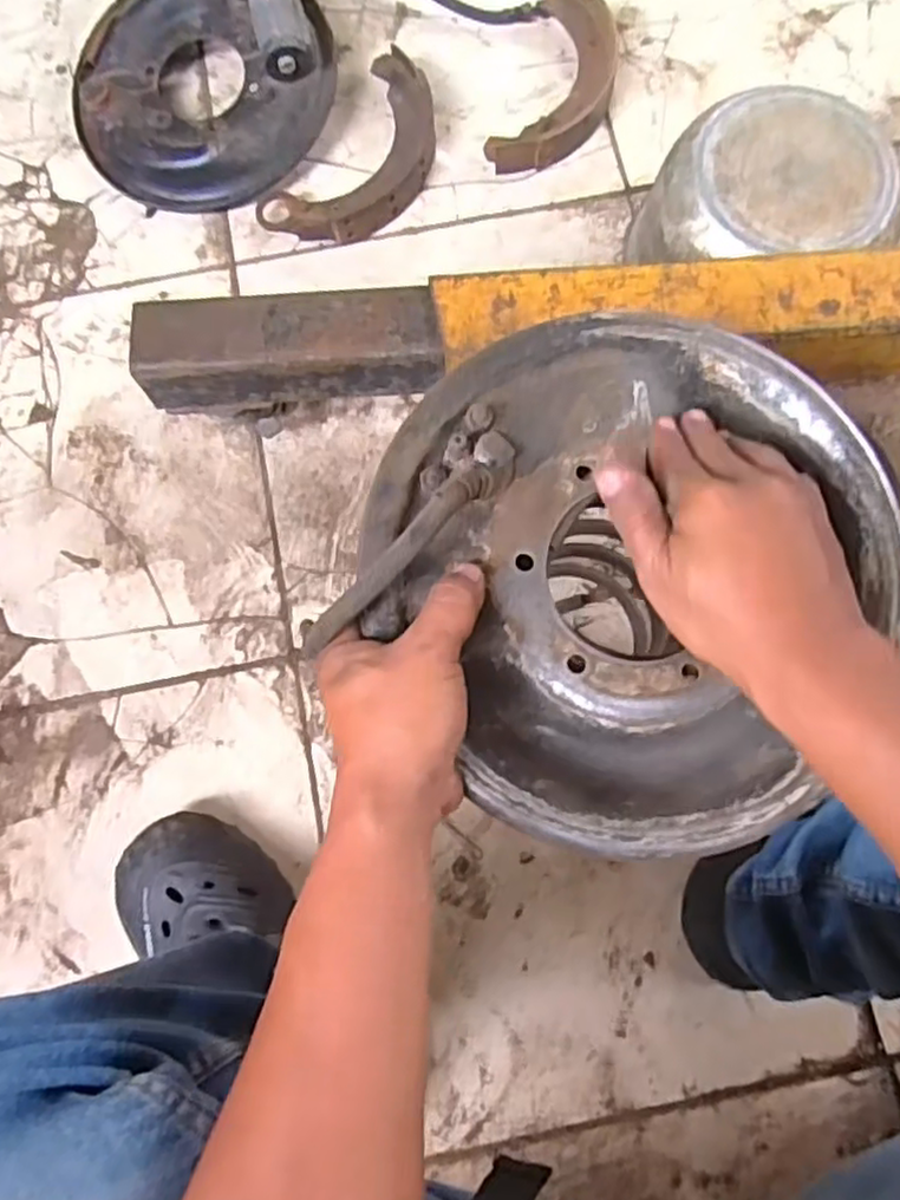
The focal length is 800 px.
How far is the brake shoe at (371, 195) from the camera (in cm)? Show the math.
Edge pixels: (407, 56), (266, 230)
Real size parallel to the image plane ≈ 22.5 cm
Size in the image = √((407 − 266)² + (230 − 56)²) = 224 px
Distance = focal length × real size / size in the image = 800 × 22.5 / 224 = 80.4 cm
